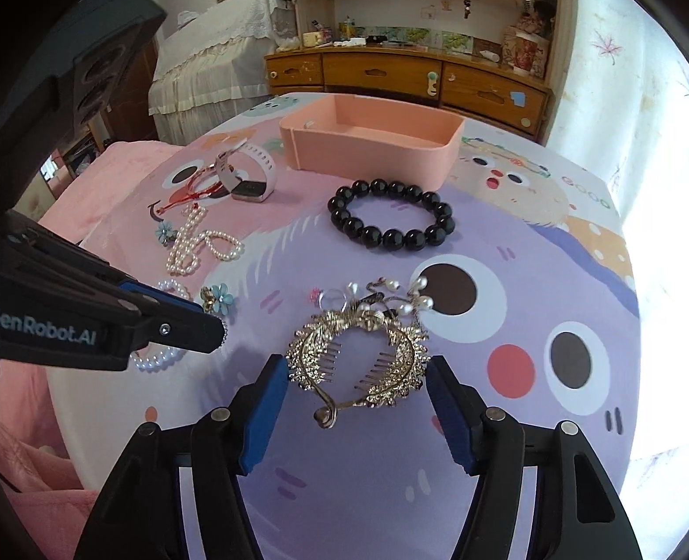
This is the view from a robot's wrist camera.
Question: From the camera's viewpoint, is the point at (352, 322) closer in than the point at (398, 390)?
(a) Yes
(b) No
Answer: (b) No

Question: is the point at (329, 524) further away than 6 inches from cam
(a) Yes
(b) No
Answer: (b) No

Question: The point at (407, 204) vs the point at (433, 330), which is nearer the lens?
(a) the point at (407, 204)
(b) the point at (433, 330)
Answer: (b) the point at (433, 330)

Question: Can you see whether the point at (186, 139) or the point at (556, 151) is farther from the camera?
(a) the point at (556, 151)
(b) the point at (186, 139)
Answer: (b) the point at (186, 139)

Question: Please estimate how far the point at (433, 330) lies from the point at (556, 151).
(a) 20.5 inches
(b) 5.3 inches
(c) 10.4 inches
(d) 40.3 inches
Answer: (a) 20.5 inches

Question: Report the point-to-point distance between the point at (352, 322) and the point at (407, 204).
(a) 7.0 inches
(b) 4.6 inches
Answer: (b) 4.6 inches

